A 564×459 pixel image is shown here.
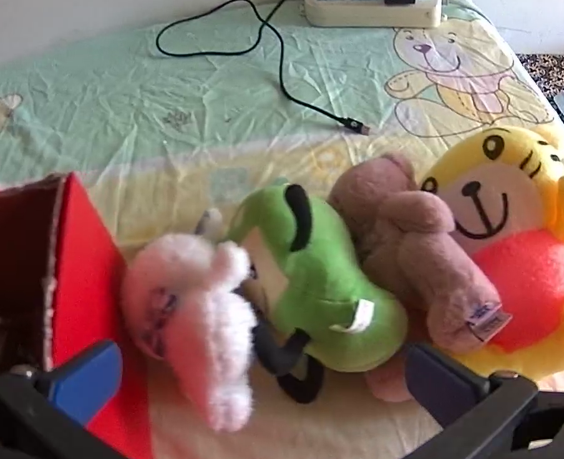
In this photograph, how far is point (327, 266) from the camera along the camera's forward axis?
245mm

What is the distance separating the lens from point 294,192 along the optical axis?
24.2 cm

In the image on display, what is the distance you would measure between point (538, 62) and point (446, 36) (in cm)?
29.4

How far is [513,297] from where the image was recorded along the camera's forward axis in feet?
0.768

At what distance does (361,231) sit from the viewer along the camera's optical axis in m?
0.290

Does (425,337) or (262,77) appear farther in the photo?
(262,77)

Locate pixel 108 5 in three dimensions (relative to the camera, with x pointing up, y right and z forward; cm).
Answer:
(30.3, -23.2, 54.5)

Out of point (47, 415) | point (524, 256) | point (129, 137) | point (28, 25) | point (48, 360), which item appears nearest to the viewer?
point (47, 415)

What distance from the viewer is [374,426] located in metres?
0.263

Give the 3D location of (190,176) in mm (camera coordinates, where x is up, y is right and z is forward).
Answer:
(46, -79, 398)

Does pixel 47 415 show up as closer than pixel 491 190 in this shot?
Yes

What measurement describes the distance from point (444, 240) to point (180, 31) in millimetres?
460

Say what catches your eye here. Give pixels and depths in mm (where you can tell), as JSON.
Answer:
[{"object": "yellow tiger", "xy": [533, 241], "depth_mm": 245}, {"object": "loose black cable", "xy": [352, 125]}, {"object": "red cardboard box", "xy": [84, 266], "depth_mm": 226}]

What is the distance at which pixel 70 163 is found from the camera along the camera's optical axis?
42.5 cm

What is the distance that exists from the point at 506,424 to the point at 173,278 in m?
0.206

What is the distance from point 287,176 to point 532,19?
55.9 cm

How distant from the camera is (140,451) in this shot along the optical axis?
0.245 meters

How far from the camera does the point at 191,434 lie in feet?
0.880
